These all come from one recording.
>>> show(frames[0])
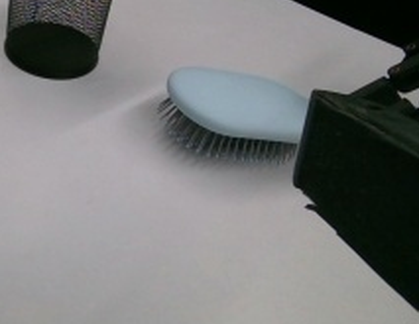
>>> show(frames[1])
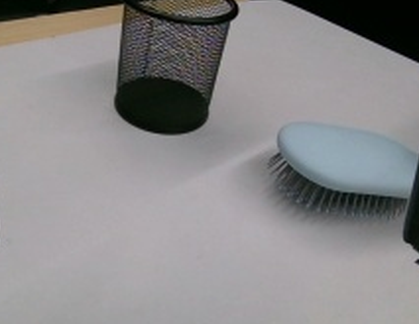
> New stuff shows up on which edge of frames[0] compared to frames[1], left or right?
Right.
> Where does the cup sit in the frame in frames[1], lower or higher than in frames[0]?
Lower.
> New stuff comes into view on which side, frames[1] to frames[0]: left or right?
Right.
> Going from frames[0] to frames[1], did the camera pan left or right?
Left.
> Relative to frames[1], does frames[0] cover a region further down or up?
Down.
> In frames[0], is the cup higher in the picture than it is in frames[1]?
Yes.
